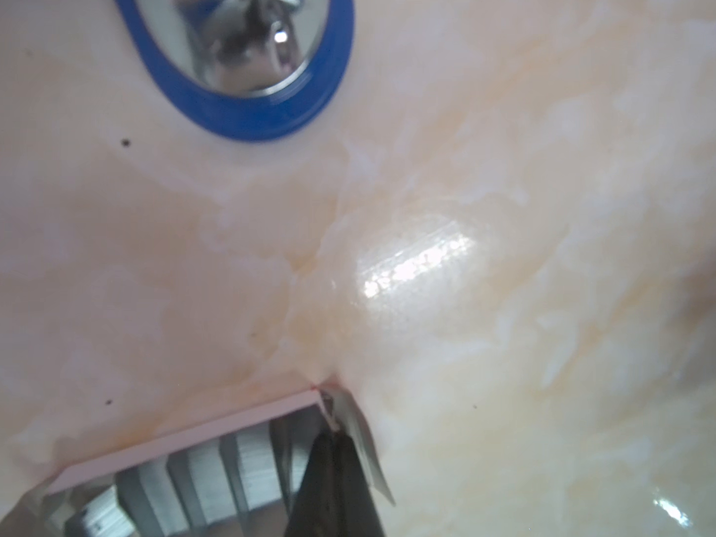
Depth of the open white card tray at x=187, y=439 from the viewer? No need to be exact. 83 millimetres
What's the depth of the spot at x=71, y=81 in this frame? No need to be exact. 54 millimetres
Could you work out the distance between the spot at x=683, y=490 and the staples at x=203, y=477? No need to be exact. 198 millimetres
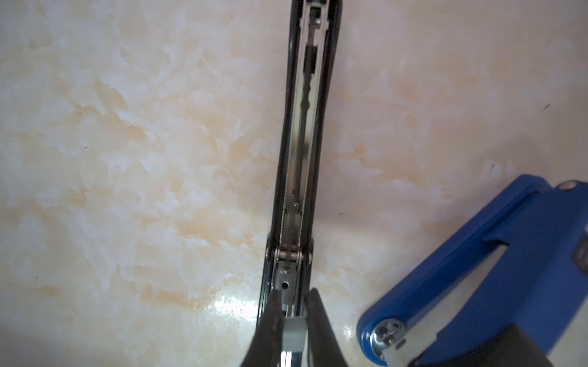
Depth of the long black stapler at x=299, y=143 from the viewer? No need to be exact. 115 millimetres
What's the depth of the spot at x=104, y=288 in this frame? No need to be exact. 154 millimetres
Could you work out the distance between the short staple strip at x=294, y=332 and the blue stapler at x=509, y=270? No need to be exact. 110 millimetres
